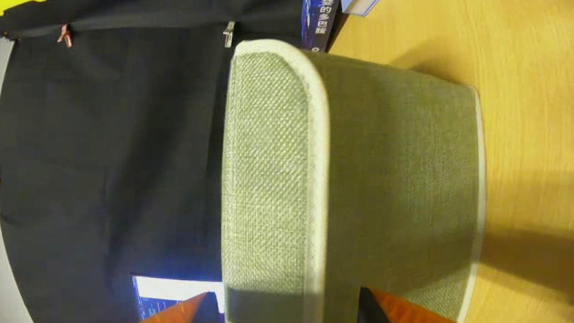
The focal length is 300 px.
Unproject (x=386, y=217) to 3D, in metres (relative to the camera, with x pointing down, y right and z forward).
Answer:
(0.037, 0.057, 0.164)

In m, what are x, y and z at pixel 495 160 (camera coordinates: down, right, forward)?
(-0.003, 0.147, 0.175)

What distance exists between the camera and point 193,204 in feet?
3.39

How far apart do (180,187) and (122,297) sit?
0.62 metres

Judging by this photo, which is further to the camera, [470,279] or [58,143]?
[58,143]

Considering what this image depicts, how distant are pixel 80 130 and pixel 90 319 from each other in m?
0.96

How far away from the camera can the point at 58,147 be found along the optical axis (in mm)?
993

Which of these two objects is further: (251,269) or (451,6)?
(451,6)

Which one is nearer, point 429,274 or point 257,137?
point 257,137

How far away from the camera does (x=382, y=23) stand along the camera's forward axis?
0.33 m

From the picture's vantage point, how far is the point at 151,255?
3.318ft

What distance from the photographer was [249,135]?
149 millimetres

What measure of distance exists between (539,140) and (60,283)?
1549mm

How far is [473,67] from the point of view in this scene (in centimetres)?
19.1

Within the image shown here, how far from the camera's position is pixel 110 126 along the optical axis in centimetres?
101.7

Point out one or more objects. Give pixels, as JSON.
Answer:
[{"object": "green fabric storage box", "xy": [334, 201]}, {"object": "wooden bench", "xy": [573, 109]}]

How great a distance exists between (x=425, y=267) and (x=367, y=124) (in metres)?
0.11

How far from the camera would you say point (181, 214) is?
1.03 metres
